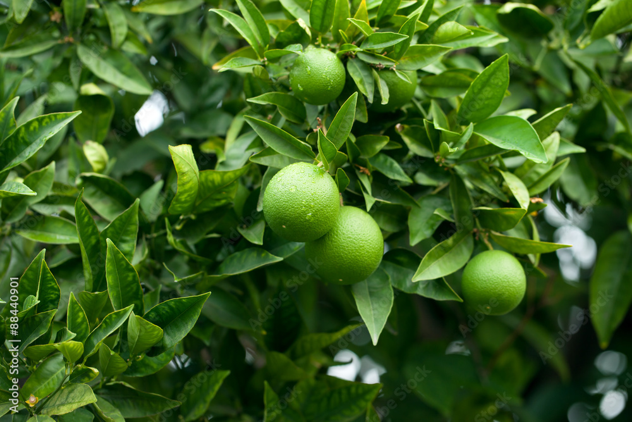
For my depth test, please say which of the glossy leaf @ (524, 244) and the unripe citrus fruit @ (301, 202) is the farther object. Tell me briefly.
Answer: The glossy leaf is further.
I'm trying to figure out how much farther back point (574, 189) is than the green leaf @ (88, 246). Any idea in cm? Tell me briefly.
Answer: It's 19.2 centimetres deeper.
Any idea how far the unripe citrus fruit @ (301, 202) is from the green leaf @ (88, 246) in cm? Tell me briefly.
Answer: Straight line: 19.6 centimetres.
What's the z-distance of point (488, 124) from the camera in cm? Tell me briefly.
Answer: Depth: 55.0 centimetres.
How far away from the viewer does point (397, 214) sit in cm? Tell me briefly.
Answer: I'd say 57.3 centimetres.
Depth reading at point (418, 142) in cm? Tell me briefly.
Answer: Around 56.8 centimetres.
Between the glossy leaf @ (524, 244) and point (418, 142), what's the distance in cm? Tell me briefly.
Answer: Straight line: 12.8 centimetres.
